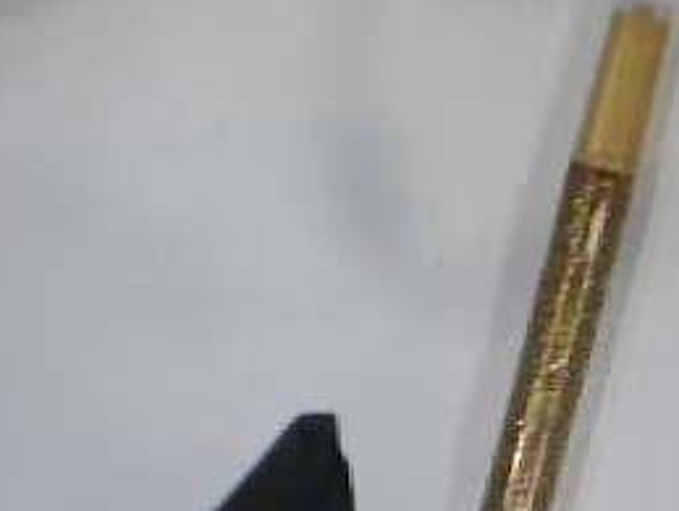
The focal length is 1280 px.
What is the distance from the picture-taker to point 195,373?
0.953 feet

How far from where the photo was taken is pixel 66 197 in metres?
0.293

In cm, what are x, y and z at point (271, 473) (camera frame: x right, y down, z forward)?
(-0.5, 1.8, 10.8)

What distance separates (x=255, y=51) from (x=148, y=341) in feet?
0.222

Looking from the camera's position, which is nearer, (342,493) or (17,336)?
(342,493)

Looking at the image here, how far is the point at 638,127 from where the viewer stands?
0.254 metres

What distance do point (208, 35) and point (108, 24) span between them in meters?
0.022

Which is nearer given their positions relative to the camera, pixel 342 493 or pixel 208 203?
pixel 342 493

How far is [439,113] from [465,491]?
0.267 feet

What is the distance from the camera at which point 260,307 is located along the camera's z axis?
0.285 m

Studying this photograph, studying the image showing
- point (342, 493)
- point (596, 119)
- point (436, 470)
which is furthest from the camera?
point (436, 470)

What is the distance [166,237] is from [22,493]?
66 millimetres

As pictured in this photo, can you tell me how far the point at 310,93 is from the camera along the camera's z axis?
0.910 feet

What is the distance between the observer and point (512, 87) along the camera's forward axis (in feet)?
0.875

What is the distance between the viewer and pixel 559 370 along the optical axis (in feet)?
0.857

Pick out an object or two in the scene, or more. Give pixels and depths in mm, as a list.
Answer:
- gold glue stick (572,307): 259 mm

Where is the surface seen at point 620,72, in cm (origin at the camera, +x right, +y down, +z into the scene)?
(5.6, -3.7, 25.2)

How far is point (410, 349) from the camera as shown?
27.9 centimetres
